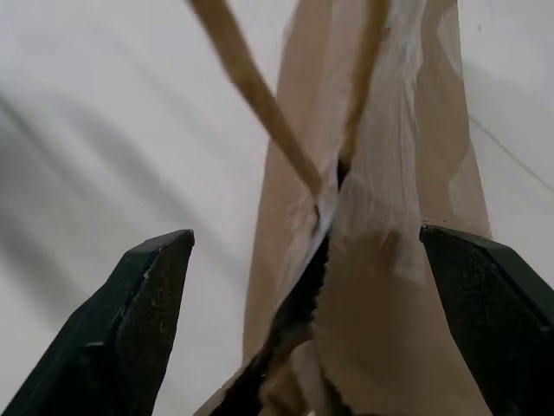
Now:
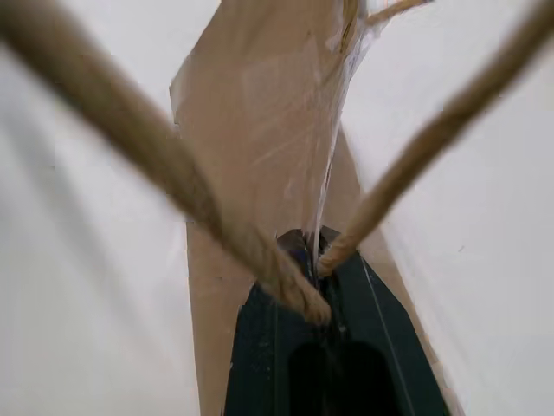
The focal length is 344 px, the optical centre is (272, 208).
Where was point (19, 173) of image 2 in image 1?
[114, 180]
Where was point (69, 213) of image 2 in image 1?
[162, 202]
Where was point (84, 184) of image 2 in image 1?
[166, 173]
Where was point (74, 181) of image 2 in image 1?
[158, 173]
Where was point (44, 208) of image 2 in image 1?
[141, 203]
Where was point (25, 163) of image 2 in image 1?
[116, 170]
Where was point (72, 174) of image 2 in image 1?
[155, 168]
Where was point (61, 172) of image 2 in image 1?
[145, 169]
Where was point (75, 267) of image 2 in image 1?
hidden
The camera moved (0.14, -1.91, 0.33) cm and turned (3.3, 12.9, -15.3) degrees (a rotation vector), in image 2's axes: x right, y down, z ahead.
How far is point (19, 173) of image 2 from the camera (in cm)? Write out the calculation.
Same point in image 1: (114, 180)
Lens distortion: small
Without the rotation = (114, 180) rotated by (-3.3, -12.9, 15.3) degrees = (23, 140)
Disparity in y = 140 − 173 = -33 px
Pixels from centre = 140 − 208 = -68 px
Depth = (focal length × move down − pixels from centre × move ahead) / disparity = (344 × (-1.91) − (-68) × 0.33) / (-33) = (-657.04 − (-22.44)) / (-33) = -634.6 / (-33) = 19.2 cm
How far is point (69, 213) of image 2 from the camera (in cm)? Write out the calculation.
Same point in image 1: (162, 202)
Lens distortion: small
Without the rotation = (162, 202) rotated by (-3.3, -12.9, 15.3) degrees = (73, 179)
Disparity in y = 179 − 213 = -34 px
Pixels from centre = 179 − 208 = -29 px
Depth = (focal length × move down − pixels from centre × move ahead) / disparity = (344 × (-1.91) − (-29) × 0.33) / (-34) = (-657.04 − (-9.57)) / (-34) = -647.47 / (-34) = 19.0 cm
